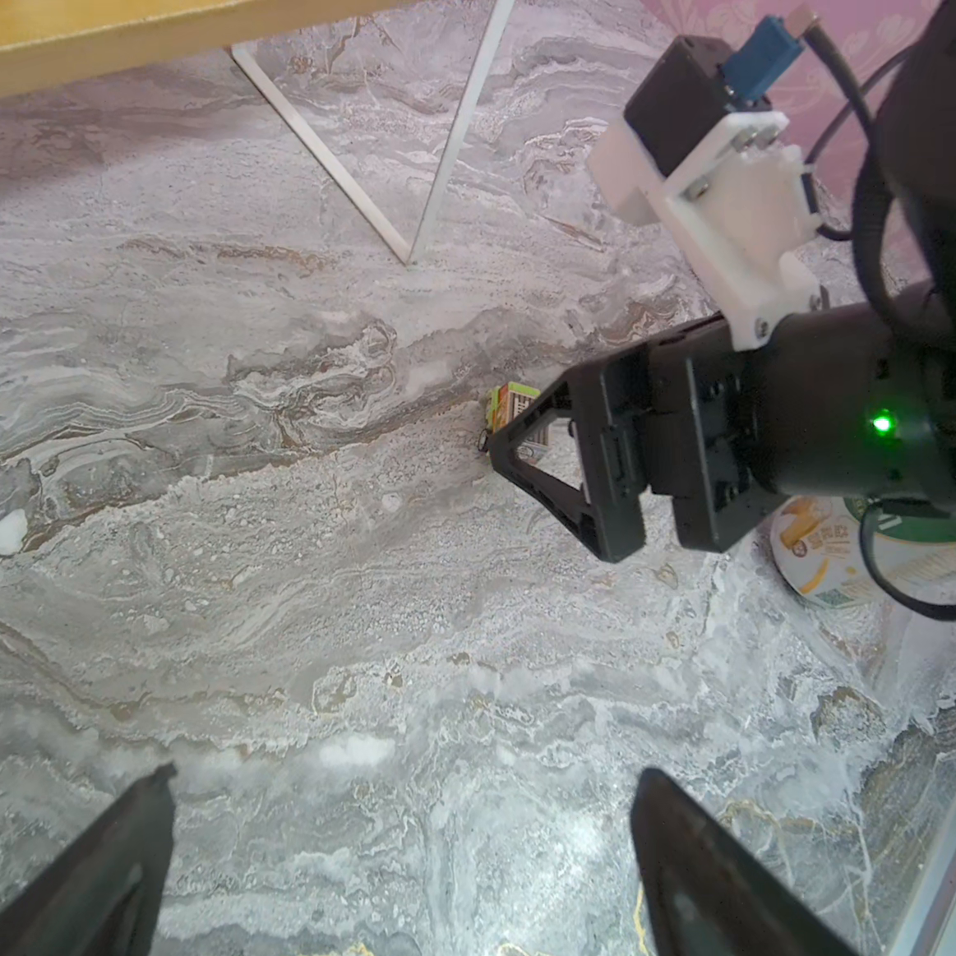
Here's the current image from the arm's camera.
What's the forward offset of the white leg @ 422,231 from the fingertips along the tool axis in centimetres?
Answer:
For the fingertips to be even with the white leg @ 422,231, the arm must advance 30.9 cm.
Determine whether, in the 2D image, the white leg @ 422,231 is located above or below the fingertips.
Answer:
In the 2D image, the white leg @ 422,231 is above the fingertips.
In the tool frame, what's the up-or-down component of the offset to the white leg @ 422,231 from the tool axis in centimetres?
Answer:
To line the gripper up with the white leg @ 422,231 in its own frame, it must move 6.4 cm up.
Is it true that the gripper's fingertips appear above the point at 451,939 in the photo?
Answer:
Yes.
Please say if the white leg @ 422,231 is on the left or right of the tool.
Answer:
With the gripper as reference, the white leg @ 422,231 sits to the right.
